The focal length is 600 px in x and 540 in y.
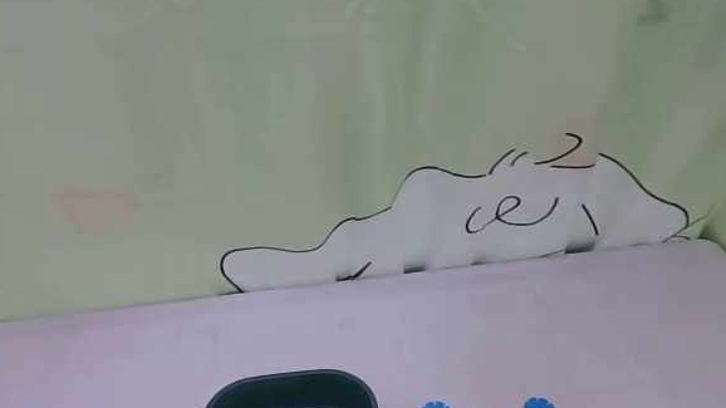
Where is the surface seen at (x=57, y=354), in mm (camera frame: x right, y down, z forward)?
(-347, 188, 656)

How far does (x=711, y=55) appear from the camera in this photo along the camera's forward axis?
2.084 ft

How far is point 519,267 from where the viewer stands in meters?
0.81

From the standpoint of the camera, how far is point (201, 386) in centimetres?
61.3

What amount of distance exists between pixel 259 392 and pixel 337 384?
80 millimetres

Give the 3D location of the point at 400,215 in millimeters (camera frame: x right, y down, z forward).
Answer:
(44, 16, 706)

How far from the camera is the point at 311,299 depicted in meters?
0.75

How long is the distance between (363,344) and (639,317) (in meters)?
0.34

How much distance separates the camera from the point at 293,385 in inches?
23.39

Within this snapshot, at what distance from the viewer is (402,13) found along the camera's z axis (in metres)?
0.52

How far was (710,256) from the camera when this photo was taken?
822mm

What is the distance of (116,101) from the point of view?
52.6 cm

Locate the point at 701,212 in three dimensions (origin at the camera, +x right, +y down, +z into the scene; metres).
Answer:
(0.441, 0.014, 0.797)

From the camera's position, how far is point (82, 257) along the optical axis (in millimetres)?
674
